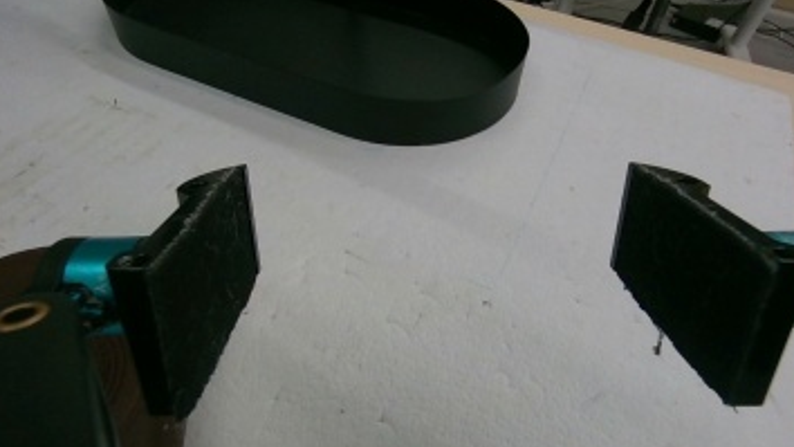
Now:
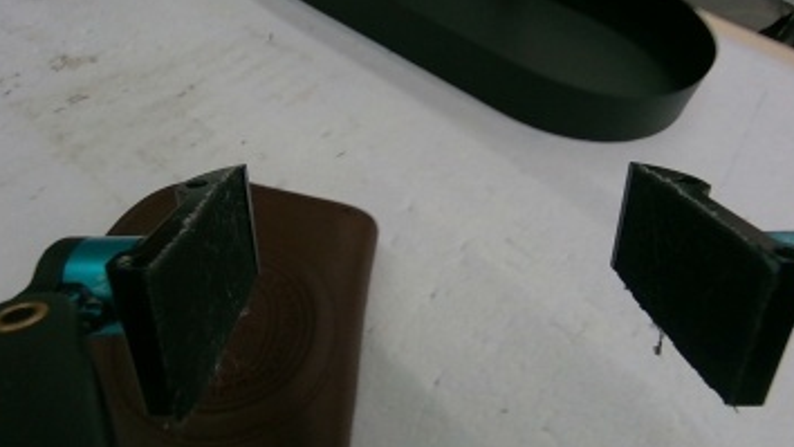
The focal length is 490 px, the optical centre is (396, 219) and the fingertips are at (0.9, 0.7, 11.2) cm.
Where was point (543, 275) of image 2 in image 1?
[382, 277]
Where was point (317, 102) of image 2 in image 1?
[161, 156]
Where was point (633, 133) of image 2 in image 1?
[466, 130]
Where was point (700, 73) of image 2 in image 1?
[517, 62]
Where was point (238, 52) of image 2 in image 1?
[82, 122]
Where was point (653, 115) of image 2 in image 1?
[483, 110]
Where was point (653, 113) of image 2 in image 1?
[483, 108]
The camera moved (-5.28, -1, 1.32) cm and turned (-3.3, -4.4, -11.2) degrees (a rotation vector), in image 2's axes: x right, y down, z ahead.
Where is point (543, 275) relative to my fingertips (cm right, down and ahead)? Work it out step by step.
Same point in image 1: (382, 277)
Lens distortion: small
With the camera's turn undone = (382, 277) rotated by (3.3, 4.4, 11.2) degrees = (411, 249)
Shift in x = 411 - 543 = -132 px
Pixels from centre = 411 - 396 = 15 px
Depth = (focal length * move right - pixels from centre * move ahead) / shift = (490 * (-5.28) - 15 * 1.32) / (-132) = (-2587.2 - 19.8) / (-132) = -2607 / (-132) = 19.8 cm
Right of the camera = (x - centre x) * depth / focal length = (543 - 396) * 19.8 / 490 = 5.9 cm
Down from the camera = (y - centre y) * depth / focal length = (275 - 219) * 19.8 / 490 = 2.3 cm
From the fingertips = (right, down, depth) - fingertips = (5.9, 2.3, 19.8) - (0.9, 0.7, 11.2) = (5.0, 1.6, 8.6) cm
Would the fingertips close on that exact spot? no
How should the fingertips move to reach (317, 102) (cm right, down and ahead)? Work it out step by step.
Same point in image 1: (161, 156)
Lens distortion: small
With the camera's turn undone = (161, 156) rotated by (3.3, 4.4, 11.2) degrees = (222, 90)
Shift in x = 222 - 317 = -95 px
Pixels from centre = 222 - 396 = -174 px
Depth = (focal length * move right - pixels from centre * move ahead) / shift = (490 * (-5.28) - (-174) * 1.32) / (-95) = (-2587.2 - (-229.68)) / (-95) = -2357.52 / (-95) = 24.8 cm
Right of the camera = (x - centre x) * depth / focal length = (317 - 396) * 24.8 / 490 = -4.0 cm
Down from the camera = (y - centre y) * depth / focal length = (102 - 219) * 24.8 / 490 = -5.9 cm
From the fingertips = (right, down, depth) - fingertips = (-4.0, -5.9, 24.8) - (0.9, 0.7, 11.2) = (-4.9, -6.6, 13.6) cm
Would the fingertips close on that exact spot? no
